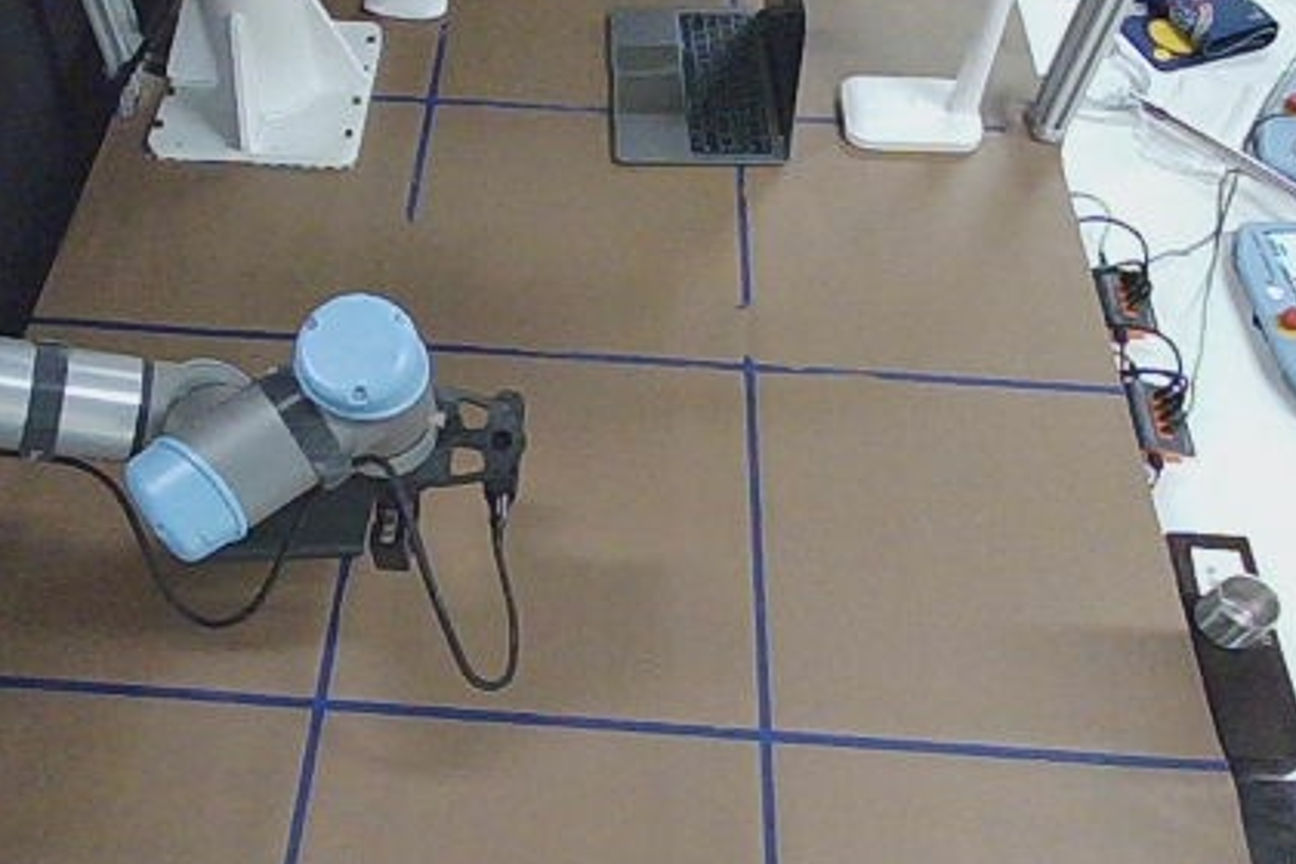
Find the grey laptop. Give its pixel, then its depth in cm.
(689, 81), 149.3 cm
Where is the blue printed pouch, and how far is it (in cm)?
(1186, 4), 172.1 cm
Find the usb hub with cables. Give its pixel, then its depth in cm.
(1124, 285), 138.7 cm
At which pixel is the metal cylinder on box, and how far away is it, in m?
(1238, 612), 1.082 m
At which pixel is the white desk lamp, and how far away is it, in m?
(945, 112), 1.442 m
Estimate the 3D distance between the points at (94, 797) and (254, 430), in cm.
49.3
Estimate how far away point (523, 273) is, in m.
1.312
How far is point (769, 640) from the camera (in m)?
1.058
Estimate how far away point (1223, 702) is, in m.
1.055
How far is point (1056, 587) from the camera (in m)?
1.087
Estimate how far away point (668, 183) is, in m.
1.397
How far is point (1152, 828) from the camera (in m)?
0.961
